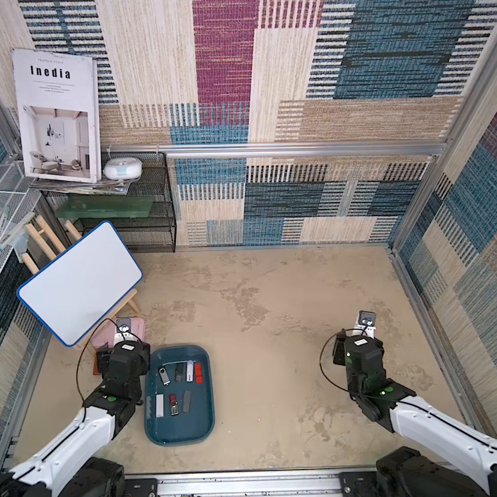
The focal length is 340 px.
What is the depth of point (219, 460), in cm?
80.7
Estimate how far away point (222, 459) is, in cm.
80.7
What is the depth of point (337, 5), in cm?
71.5
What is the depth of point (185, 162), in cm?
101.3
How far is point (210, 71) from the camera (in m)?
0.81
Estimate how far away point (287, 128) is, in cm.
93.7
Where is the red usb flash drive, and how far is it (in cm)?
(200, 379), 91.0 cm
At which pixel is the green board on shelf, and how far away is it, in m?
(75, 206), 1.012 m
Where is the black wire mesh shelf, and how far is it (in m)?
(144, 220), 1.171 m
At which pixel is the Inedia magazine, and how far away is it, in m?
(58, 102), 0.777 m
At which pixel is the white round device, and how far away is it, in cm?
(118, 167), 88.4 cm
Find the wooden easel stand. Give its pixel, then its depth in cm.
(46, 248), 82.5 cm
